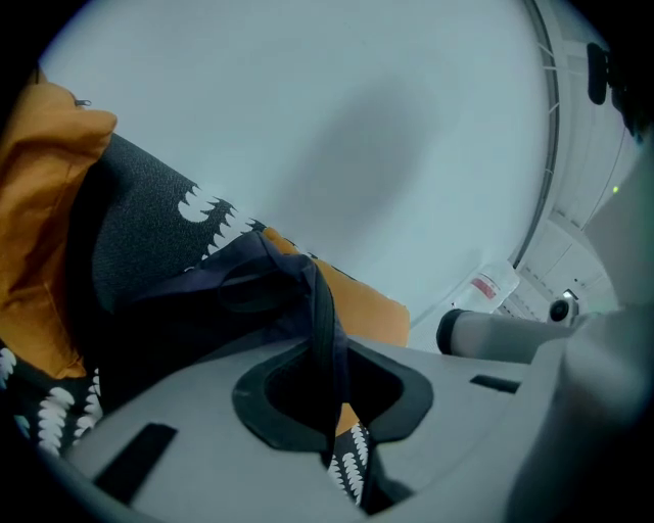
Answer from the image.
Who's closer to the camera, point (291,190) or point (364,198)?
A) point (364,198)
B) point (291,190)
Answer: B) point (291,190)
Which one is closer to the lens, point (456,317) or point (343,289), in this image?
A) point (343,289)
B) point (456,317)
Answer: B) point (456,317)
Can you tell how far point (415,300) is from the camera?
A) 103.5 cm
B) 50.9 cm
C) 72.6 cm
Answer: C) 72.6 cm
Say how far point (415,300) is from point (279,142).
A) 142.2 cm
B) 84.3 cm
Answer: B) 84.3 cm
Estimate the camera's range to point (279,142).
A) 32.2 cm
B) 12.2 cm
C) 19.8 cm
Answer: C) 19.8 cm
